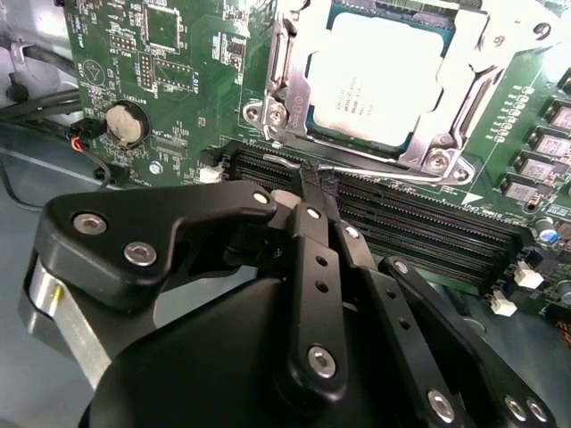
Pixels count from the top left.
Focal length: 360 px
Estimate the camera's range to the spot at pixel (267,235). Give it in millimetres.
roughly 110 mm
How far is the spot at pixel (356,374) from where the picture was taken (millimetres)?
roughly 73 mm
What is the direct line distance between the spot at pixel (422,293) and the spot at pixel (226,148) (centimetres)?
roughly 10.6 cm
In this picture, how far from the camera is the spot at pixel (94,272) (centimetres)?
roughly 6.5 cm
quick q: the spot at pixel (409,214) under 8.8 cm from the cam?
no
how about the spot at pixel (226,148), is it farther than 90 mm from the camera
yes
